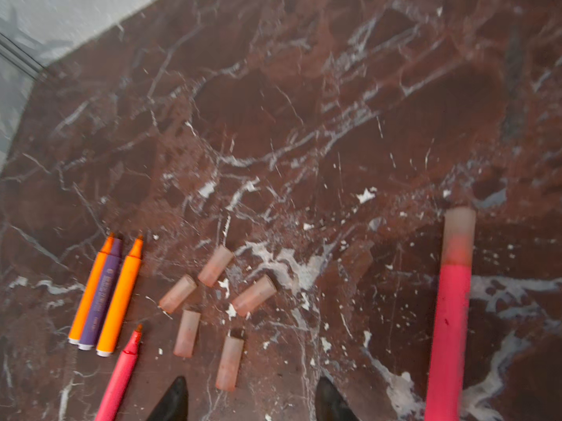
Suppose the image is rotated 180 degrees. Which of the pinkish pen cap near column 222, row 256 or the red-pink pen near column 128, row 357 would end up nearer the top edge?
the red-pink pen
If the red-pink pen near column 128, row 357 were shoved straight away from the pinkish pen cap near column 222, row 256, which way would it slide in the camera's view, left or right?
left
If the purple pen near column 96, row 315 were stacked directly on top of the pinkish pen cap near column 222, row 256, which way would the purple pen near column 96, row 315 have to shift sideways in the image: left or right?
right
